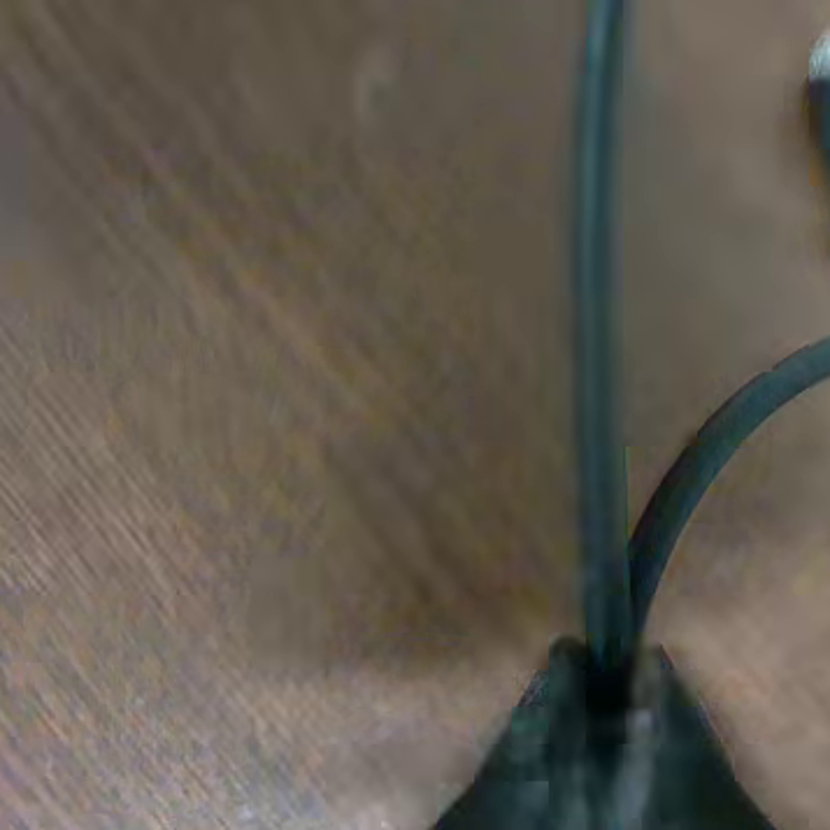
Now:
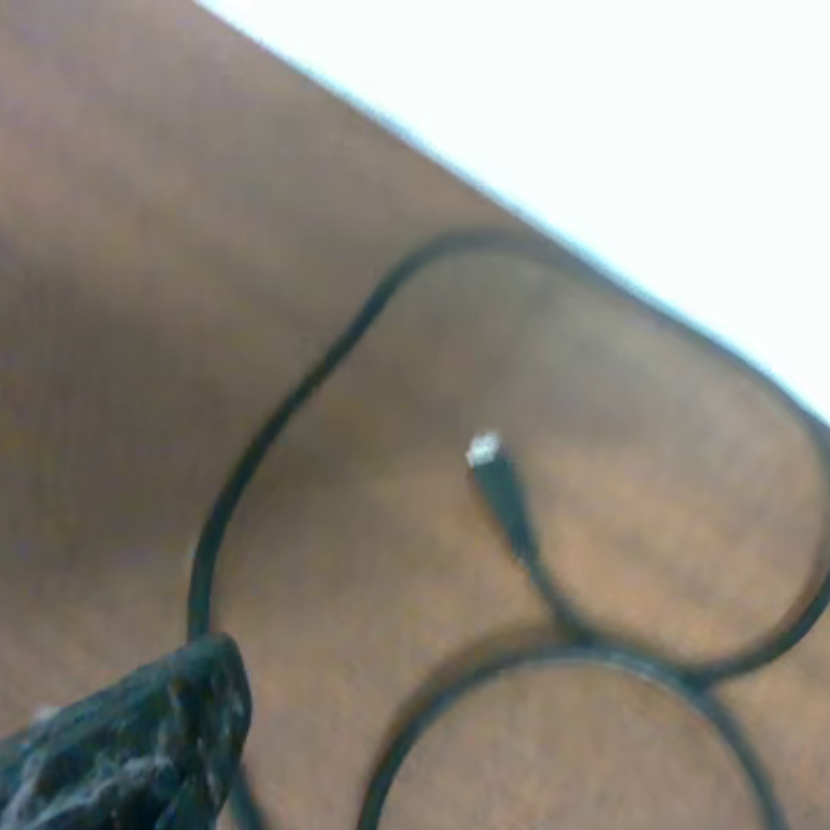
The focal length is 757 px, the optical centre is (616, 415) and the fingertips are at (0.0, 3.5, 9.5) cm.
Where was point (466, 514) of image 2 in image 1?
[786, 146]
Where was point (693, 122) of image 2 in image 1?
out of view
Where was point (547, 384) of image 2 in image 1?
out of view
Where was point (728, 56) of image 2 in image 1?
out of view
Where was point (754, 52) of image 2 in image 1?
out of view
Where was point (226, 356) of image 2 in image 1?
out of view
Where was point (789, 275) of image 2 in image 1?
out of view
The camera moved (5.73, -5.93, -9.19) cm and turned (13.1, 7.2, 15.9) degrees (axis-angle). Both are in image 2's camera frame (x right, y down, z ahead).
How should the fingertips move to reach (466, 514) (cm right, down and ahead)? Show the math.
In image 1: (786, 146)
Lens distortion: small
Without the rotation = (786, 146) rotated by (-13.1, -7.2, -15.9) degrees = (631, 309)
Shift in y = 309 - 514 = -205 px
Pixels from centre = 309 - 415 = -106 px
Depth = (focal length * move down - pixels from centre * move ahead) / shift = (757 * (-5.93) - (-106) * (-9.19)) / (-205) = (-4489.01 - 974.14) / (-205) = -5463.15 / (-205) = 26.6 cm
Right of the camera = (x - centre x) * depth / focal length = (466 - 616) * 26.6 / 757 = -5.3 cm
Down from the camera = (y - centre y) * depth / focal length = (514 - 415) * 26.6 / 757 = 3.5 cm
Offset = (right, down, depth) - fingertips = (-5.3, 3.5, 26.6) - (0.0, 3.5, 9.5) = (-5.3, 0.0, 17.1) cm
Between the fingers? no
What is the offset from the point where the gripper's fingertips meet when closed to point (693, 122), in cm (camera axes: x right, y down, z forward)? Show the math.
In image 1: out of view, so can't triangulate
Estimated depth ≈ 28.1 cm
Right of the camera = (x - centre x) * depth / focal length = (693 - 616) * 28.1 / 757 = 2.9 cm
Down from the camera = (y - centre y) * depth / focal length = (122 - 415) * 28.1 / 757 = -10.9 cm
Offset = (right, down, depth) - fingertips = (2.9, -10.9, 28.1) - (0.0, 3.5, 9.5) = (2.9, -14.4, 18.6) cm
Between the fingers? no
